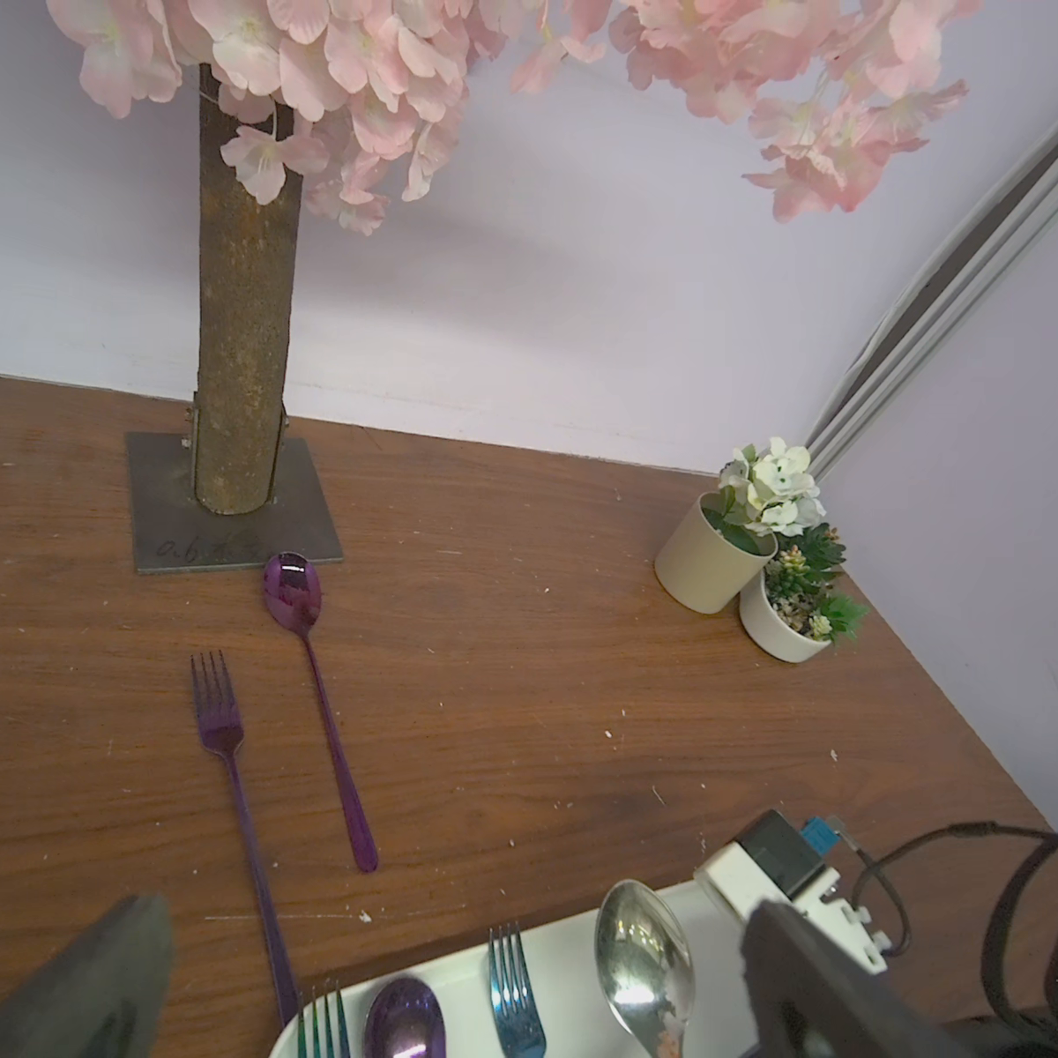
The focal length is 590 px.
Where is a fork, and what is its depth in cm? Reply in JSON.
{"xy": [212, 681], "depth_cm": 38.6}
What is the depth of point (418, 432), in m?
0.676
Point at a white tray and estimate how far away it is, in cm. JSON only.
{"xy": [582, 1026], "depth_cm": 32.8}
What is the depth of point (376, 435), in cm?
64.6
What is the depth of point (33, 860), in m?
0.295
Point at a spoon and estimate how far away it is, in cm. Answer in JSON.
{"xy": [646, 975], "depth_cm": 29.0}
